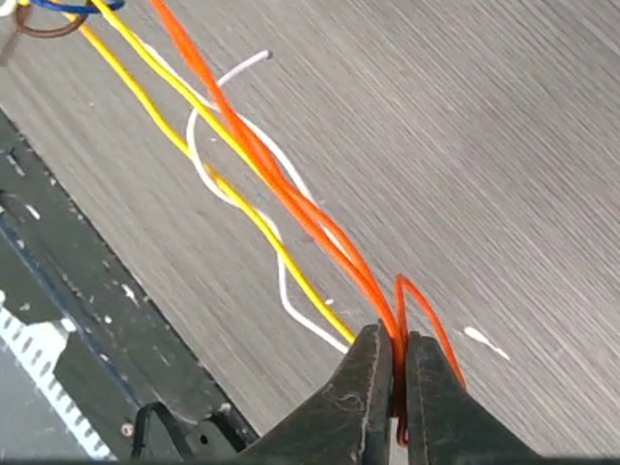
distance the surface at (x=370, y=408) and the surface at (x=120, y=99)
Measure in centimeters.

36.9

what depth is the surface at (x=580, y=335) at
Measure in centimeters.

30.3

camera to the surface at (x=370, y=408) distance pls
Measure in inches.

3.8

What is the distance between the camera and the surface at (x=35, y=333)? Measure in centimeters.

50.0

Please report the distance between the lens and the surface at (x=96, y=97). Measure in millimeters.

441

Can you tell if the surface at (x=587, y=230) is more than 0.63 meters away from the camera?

No.

